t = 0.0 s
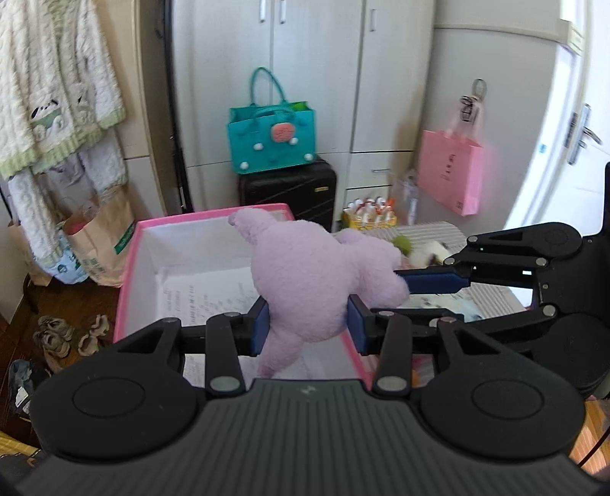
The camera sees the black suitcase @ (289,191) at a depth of ninety-nine centimetres.
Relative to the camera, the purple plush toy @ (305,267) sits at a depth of fifteen centimetres.
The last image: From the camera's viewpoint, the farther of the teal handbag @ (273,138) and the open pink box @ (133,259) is the teal handbag.
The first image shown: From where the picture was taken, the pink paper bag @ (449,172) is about ninety-six centimetres away.
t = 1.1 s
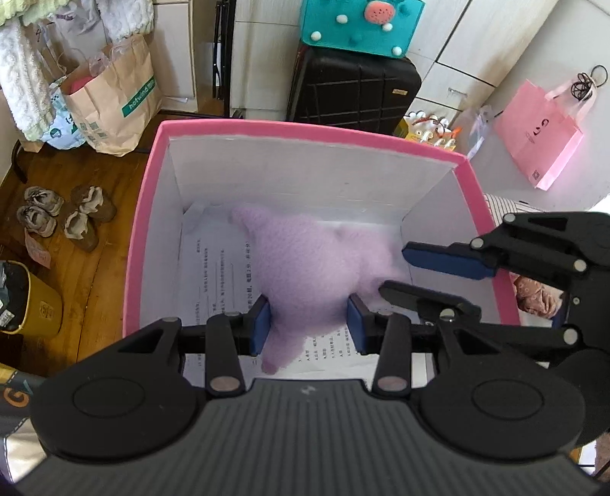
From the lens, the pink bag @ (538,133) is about sixty-five centimetres away.
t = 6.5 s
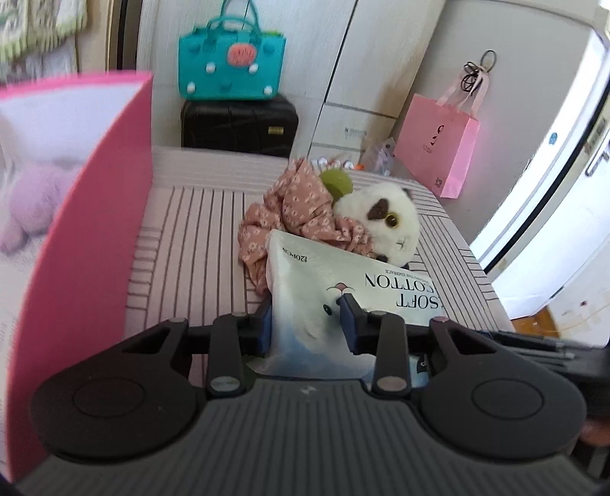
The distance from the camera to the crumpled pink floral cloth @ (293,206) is twenty-two centimetres.
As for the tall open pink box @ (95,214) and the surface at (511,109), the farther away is the surface at (511,109).
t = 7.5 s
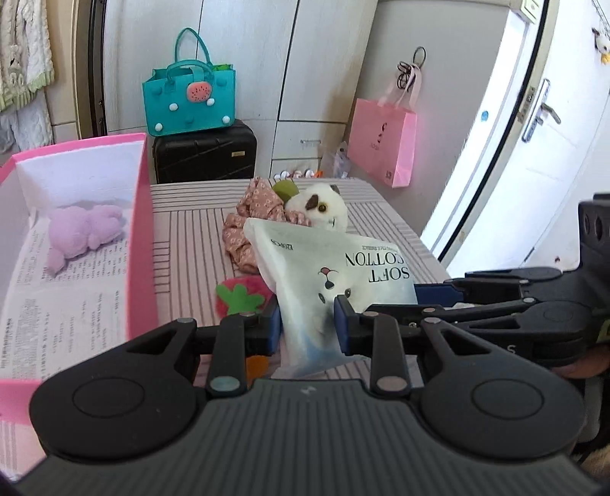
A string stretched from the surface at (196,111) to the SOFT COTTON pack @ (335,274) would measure eighty-four centimetres.
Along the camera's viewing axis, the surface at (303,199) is thirty-two centimetres out.
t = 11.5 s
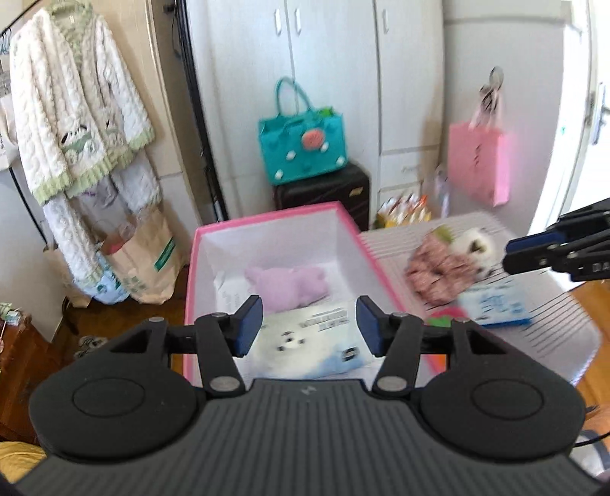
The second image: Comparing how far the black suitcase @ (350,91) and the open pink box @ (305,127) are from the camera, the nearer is the open pink box.
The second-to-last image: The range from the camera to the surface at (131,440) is three centimetres.
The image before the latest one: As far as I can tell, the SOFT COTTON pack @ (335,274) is sixteen centimetres from the camera.
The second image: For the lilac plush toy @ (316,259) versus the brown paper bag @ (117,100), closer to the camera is the lilac plush toy.
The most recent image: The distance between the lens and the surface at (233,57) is eighty-six centimetres.
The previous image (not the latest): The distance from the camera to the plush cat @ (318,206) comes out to thirty-one centimetres.
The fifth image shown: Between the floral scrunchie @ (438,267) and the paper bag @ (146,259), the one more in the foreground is the floral scrunchie.
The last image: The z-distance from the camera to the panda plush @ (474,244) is thirty-seven centimetres.
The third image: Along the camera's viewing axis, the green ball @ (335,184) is twenty-six centimetres out.
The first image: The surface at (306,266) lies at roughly fifteen centimetres from the camera.
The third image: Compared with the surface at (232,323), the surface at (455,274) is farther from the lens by eighteen centimetres.
